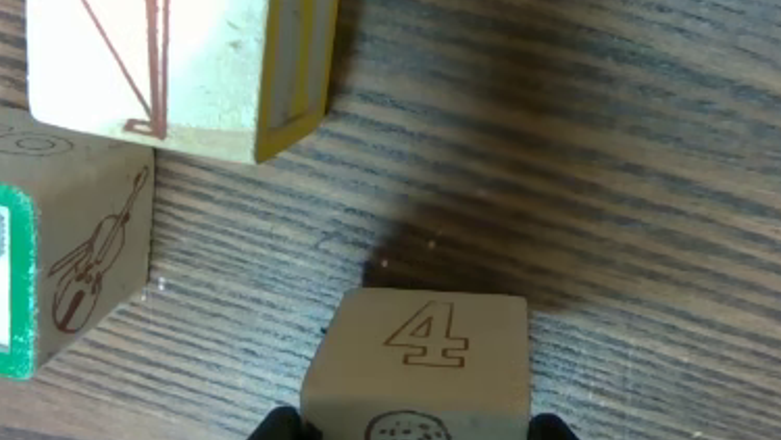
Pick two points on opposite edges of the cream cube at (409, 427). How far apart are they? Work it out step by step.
Physical size ≈ 2.8 cm
Edges: (310, 422), (526, 435)
Apparent size = sqrt((526 - 310)^2 + (435 - 422)^2) = 216 px
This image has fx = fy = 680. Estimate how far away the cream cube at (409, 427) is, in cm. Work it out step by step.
Depth = focal length * physical size / apparent size = 680 * 2.8 / 216 = 8.8 cm
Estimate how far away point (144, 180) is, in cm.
11.5
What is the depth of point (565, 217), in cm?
11.0
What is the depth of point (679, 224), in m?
0.108
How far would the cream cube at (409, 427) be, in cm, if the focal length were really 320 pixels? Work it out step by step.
Depth = focal length * physical size / apparent size = 320 * 2.8 / 216 = 4.1 cm
